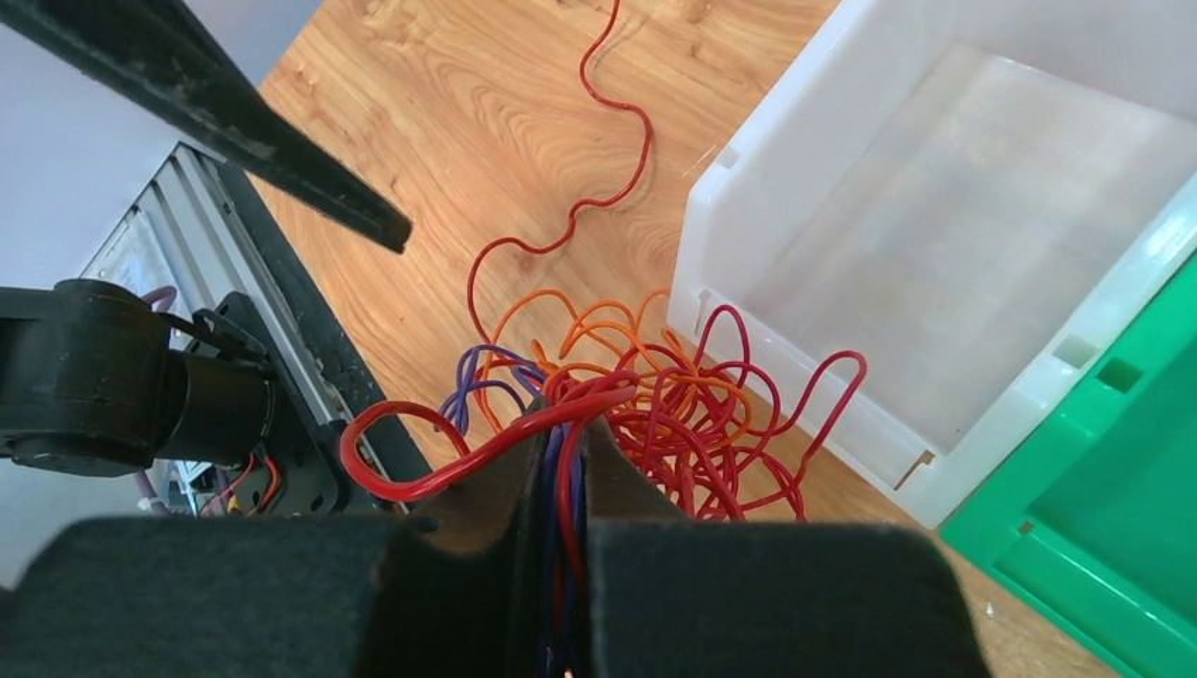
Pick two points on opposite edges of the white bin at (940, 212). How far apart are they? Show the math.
Actual size ≈ 12.1 cm
Edge pixels: (800, 55), (1128, 321)
Size in the image = sqrt((1128 - 800)^2 + (321 - 55)^2) = 422 px
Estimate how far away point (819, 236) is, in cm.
26.1
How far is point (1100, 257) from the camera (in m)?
0.214
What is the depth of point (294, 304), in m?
0.443
